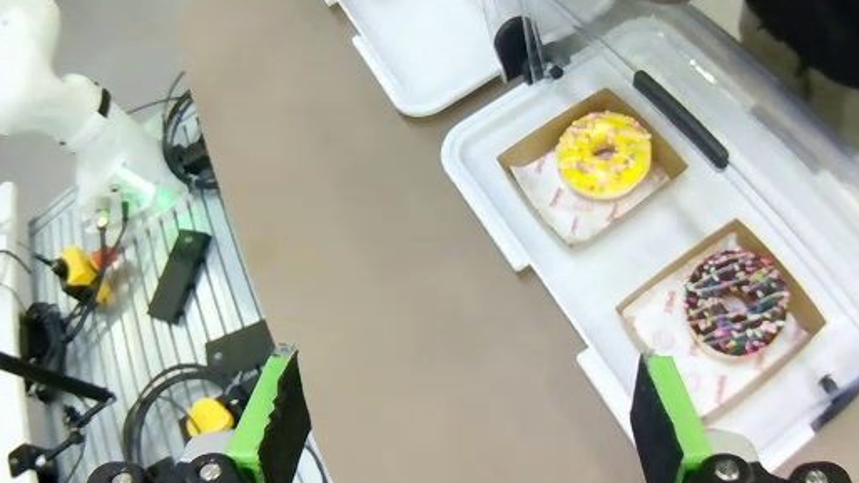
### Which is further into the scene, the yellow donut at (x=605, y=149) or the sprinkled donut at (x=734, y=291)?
The yellow donut

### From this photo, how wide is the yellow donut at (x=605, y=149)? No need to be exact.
9 centimeters

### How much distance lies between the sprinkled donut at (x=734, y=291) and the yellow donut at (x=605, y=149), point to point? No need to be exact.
19 centimeters

